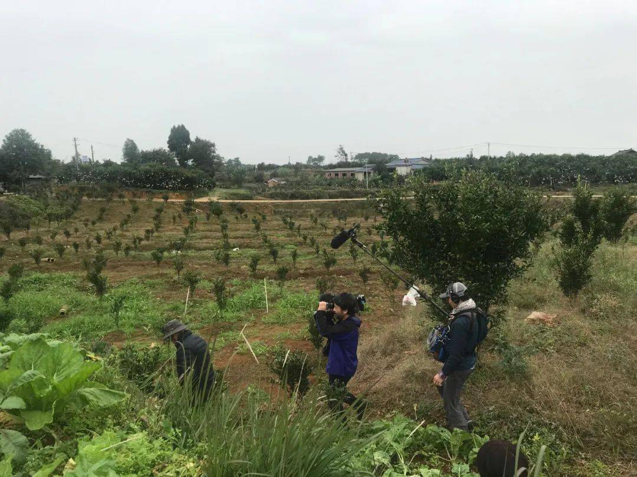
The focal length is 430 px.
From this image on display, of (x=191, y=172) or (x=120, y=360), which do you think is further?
(x=191, y=172)

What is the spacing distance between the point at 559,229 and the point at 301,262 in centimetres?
868

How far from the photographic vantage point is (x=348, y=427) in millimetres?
1942

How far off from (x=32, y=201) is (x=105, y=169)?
12.3 metres

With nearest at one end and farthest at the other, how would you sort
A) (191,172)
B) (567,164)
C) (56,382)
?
(56,382) → (191,172) → (567,164)

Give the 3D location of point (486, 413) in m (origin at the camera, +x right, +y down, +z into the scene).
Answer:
(1.58, 1.64, 3.99)

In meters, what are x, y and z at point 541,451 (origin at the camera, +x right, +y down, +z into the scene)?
(0.66, 0.63, 1.26)

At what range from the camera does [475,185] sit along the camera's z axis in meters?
4.81

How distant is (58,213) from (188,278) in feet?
56.2

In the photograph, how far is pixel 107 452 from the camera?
1534 mm

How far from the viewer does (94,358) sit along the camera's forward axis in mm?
2613

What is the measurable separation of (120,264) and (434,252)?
37.7 ft

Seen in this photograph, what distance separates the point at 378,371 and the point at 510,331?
2.00 meters

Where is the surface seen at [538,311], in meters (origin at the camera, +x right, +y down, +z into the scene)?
(3.48, 1.15, 6.75)

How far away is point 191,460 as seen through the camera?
5.35ft

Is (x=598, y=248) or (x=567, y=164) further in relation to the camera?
(x=567, y=164)

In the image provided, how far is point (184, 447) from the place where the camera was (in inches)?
72.3

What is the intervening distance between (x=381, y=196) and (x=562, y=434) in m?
2.94

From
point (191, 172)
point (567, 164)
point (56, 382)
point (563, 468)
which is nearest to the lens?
point (56, 382)

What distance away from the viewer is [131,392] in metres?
2.28

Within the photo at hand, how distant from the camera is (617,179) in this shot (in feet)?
136

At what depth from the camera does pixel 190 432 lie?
6.32ft

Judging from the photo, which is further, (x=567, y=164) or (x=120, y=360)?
(x=567, y=164)
